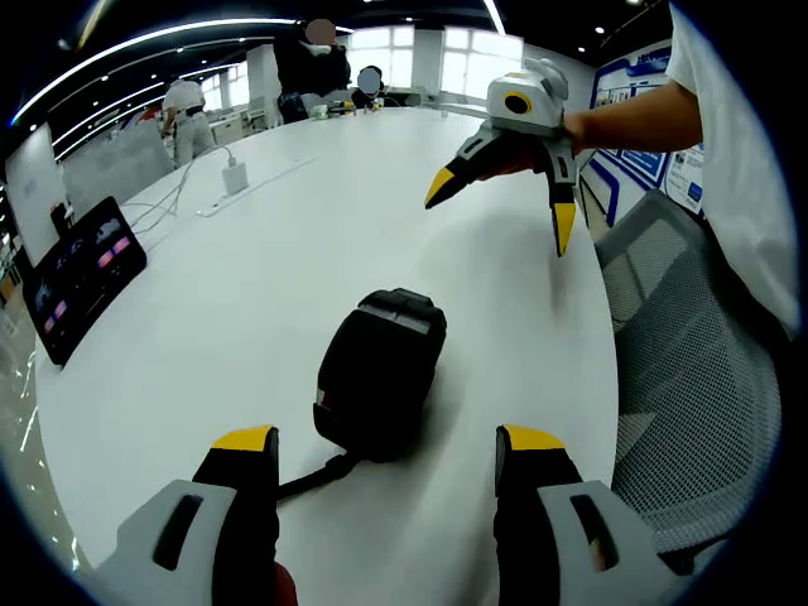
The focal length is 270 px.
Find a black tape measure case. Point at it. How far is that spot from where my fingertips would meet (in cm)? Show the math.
Where the fingertips would meet: pixel (404, 431), depth ~ 11.6 cm
Black tape measure case: pixel (376, 371), depth ~ 9.9 cm
Ahead = object depth - fingertip depth = 9.9 - 11.6 = -1.7 cm
Right of the fingertips ~ -1.1 cm
Down from the fingertips ~ -3.4 cm
Total distance = sqrt(ahead**2 + right**2 + down**2) = sqrt((-1.7)**2 + (-1.1)**2 + (-3.4)**2) = 4.0 cm
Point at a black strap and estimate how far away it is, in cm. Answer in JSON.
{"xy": [337, 466], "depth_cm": 13.3}
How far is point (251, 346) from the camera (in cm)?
19.1
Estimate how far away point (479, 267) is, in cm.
27.3
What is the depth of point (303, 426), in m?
0.154
